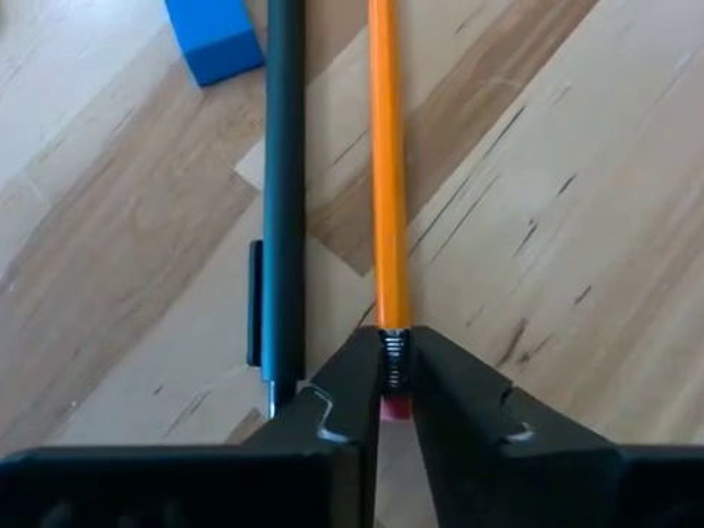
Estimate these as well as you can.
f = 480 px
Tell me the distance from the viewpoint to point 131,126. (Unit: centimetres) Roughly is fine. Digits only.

13

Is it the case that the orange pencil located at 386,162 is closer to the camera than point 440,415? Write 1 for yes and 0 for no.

0

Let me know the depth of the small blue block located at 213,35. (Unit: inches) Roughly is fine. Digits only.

5

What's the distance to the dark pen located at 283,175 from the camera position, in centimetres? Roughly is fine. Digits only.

11

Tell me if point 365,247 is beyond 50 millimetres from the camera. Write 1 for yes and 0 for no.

1

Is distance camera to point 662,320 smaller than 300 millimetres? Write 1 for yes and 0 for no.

1

